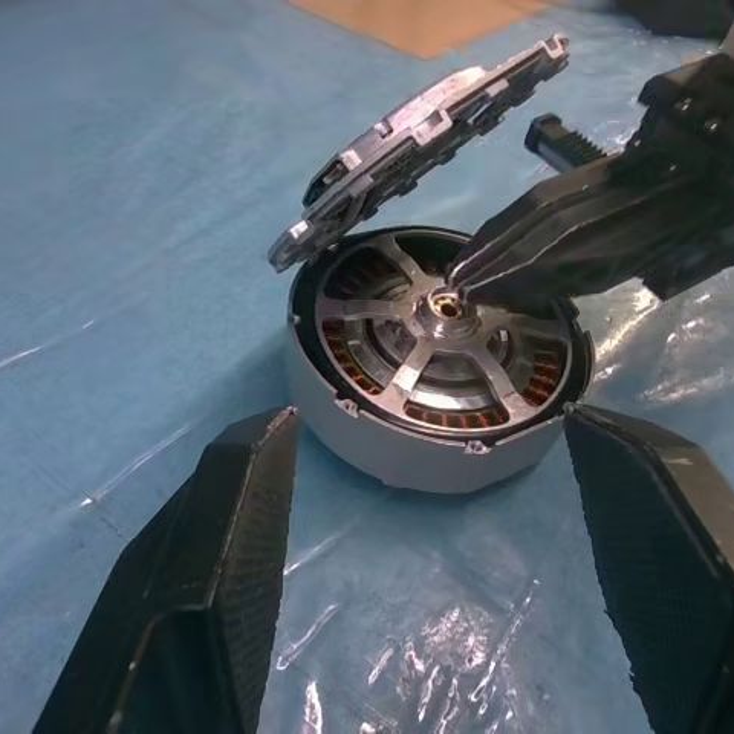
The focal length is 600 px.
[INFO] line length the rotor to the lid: 6.1 cm
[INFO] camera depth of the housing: 15.8 cm
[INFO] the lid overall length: 8.4 cm
